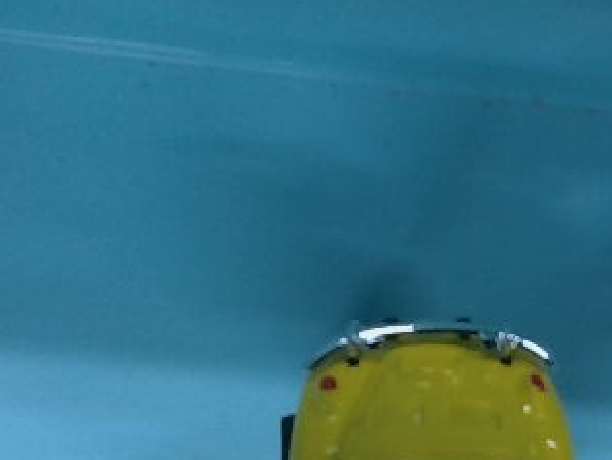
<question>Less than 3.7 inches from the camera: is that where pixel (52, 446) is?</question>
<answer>no</answer>
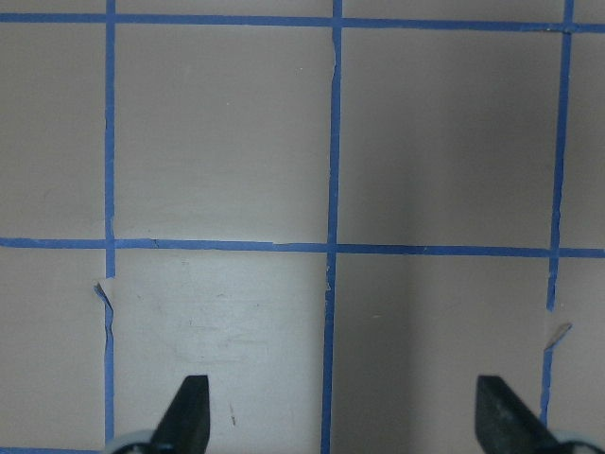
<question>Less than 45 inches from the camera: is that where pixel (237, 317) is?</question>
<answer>yes</answer>
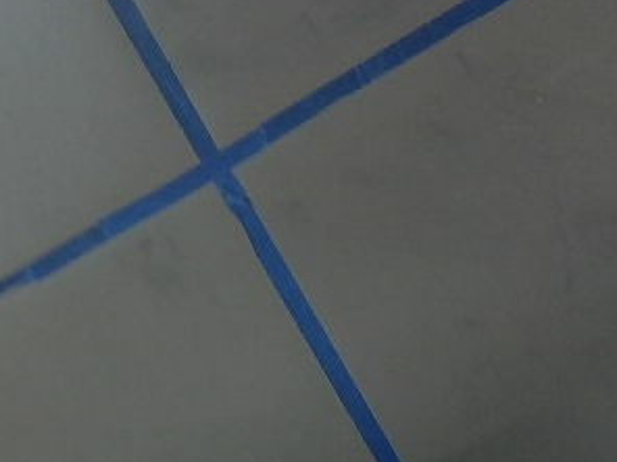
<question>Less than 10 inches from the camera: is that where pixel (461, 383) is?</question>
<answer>no</answer>
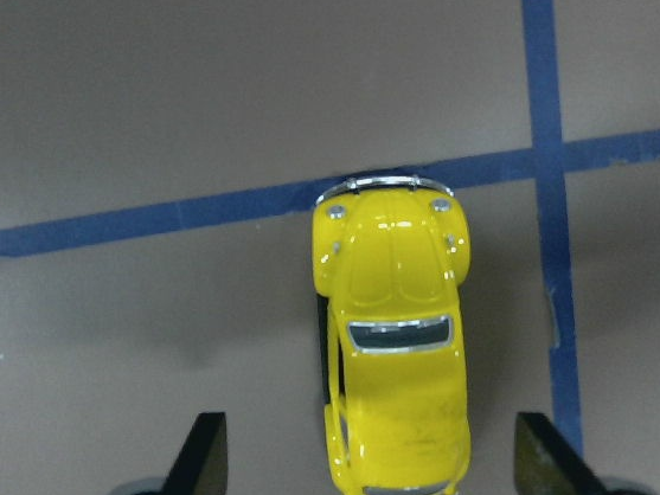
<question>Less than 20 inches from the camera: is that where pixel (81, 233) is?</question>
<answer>yes</answer>
